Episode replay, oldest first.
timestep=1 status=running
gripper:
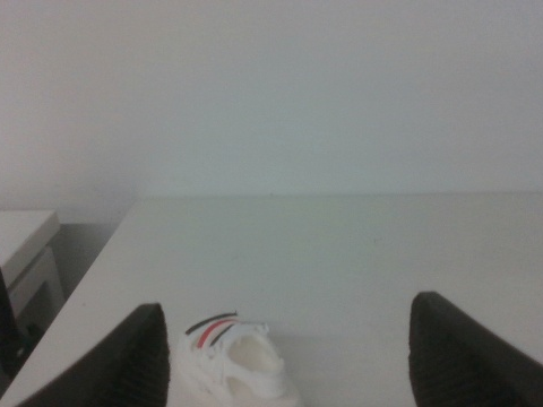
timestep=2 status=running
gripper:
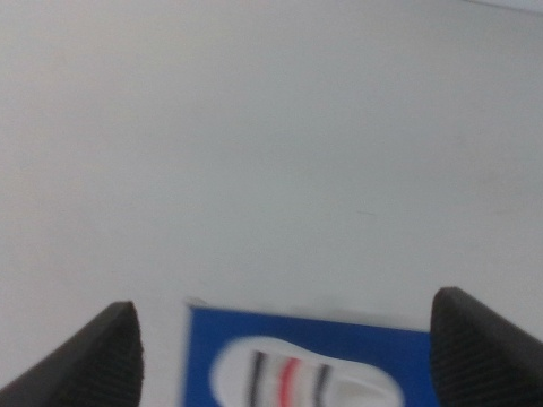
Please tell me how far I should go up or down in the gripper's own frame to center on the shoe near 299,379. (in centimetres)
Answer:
down by 18.7
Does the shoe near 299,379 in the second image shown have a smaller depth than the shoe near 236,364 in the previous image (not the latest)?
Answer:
No
